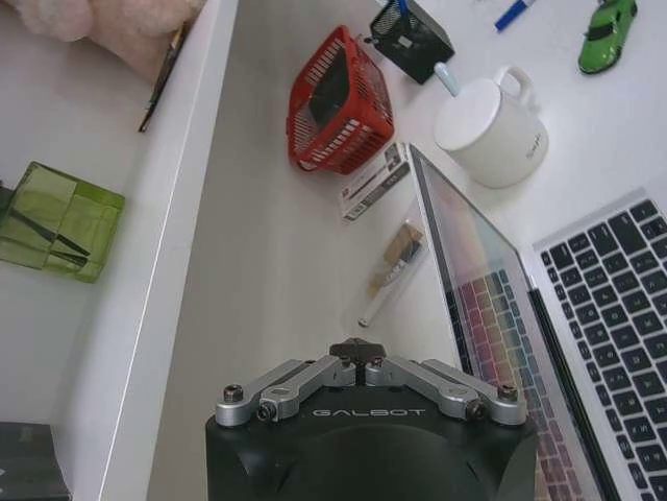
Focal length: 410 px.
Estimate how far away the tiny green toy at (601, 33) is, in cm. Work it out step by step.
Physical size ~ 3.8 cm
Edges: (588, 28), (624, 42)
Size in the image = sqrt((624 - 588)**2 + (42 - 28)**2) = 39 px
Depth = focal length * physical size / size in the image = 410 * 3.8 / 39 = 39.9 cm
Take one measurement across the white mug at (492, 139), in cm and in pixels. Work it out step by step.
Physical size ~ 11.0 cm
Edges: (475, 81), (506, 185)
Size in the image = sqrt((506 - 475)**2 + (185 - 81)**2) = 109 px
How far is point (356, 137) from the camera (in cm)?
60.8
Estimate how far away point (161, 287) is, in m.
0.220
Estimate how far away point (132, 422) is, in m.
0.187
